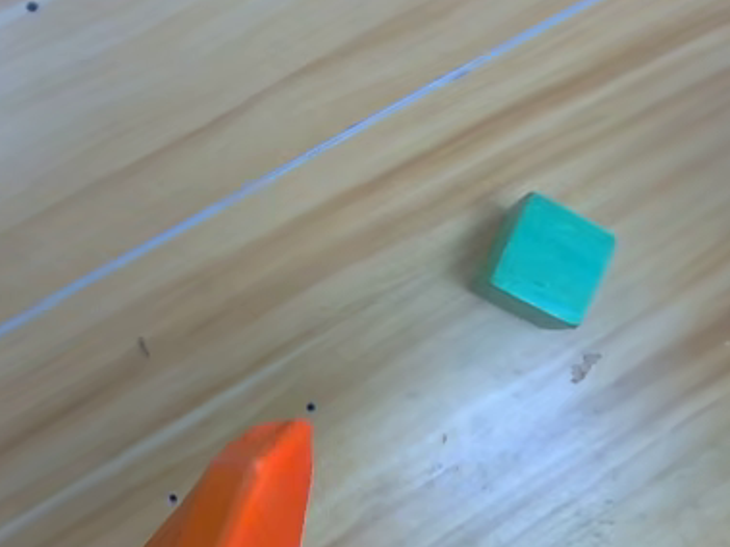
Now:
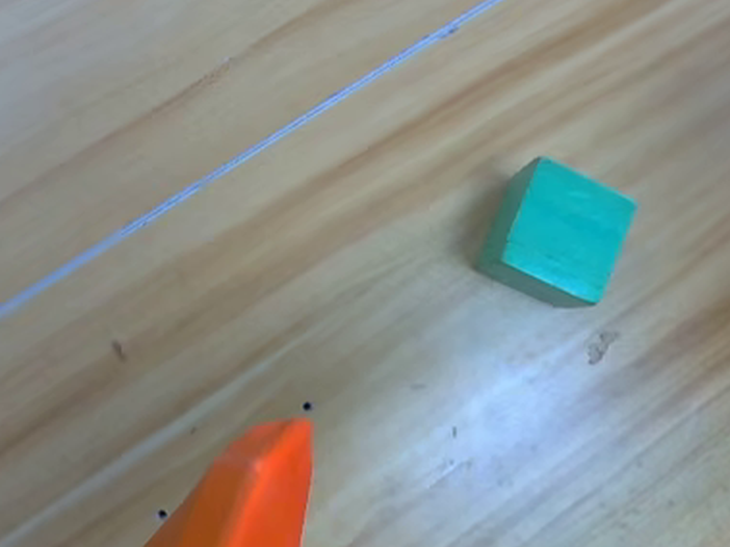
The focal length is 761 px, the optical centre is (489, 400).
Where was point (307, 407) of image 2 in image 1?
[310, 408]
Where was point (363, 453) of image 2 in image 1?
[359, 453]
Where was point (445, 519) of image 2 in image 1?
[432, 518]
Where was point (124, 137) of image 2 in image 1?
[160, 157]
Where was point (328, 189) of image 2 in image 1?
[340, 212]
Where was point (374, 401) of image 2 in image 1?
[372, 406]
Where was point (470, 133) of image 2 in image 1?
[472, 168]
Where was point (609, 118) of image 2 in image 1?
[600, 159]
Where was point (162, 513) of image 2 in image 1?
[173, 498]
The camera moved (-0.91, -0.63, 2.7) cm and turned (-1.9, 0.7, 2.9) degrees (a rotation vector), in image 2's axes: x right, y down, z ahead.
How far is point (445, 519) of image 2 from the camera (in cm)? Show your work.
In image 1: (432, 518)
Lens distortion: small
Without the rotation = (432, 518) rotated by (1.9, -0.7, -2.9) degrees = (428, 495)
Disparity in y = 495 - 519 = -24 px
Pixels from centre = 495 - 400 = 95 px
Depth = (focal length * move down - pixels from centre * move ahead) / disparity = (761 * (-0.63) - 95 * 2.7) / (-24) = (-479.43 - 256.5) / (-24) = -735.93 / (-24) = 30.7 cm
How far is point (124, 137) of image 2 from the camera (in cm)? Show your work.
In image 1: (160, 157)
Lens distortion: small
Without the rotation = (160, 157) rotated by (1.9, -0.7, -2.9) degrees = (132, 145)
Disparity in x = 132 - 124 = 8 px, too small to triangulate
Estimated depth ≈ 26.9 cm
